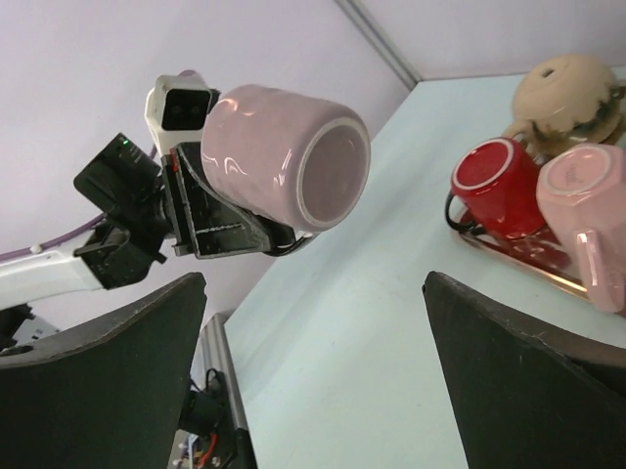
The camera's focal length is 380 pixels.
> If the pink handle's image x-coordinate (increasing rightward) were mistakenly reported using the lilac mug near (286,155)'s, would the value be too small or too large?
too small
> If the pink mug near (581,188) should be pushed toward the lilac mug near (286,155), do the fingers go on its left or right side in the camera image?
right
> Suppose scene points in front of the lens get negative z values. Which object's z is the minimum of the two, the lilac mug near (286,155) or the red mug near (496,176)?
the red mug
> If the arms must not cross, with one working from the image's left and the other from its right, which object goes to the right arm, the red mug near (496,176) or the pink handle?
the pink handle
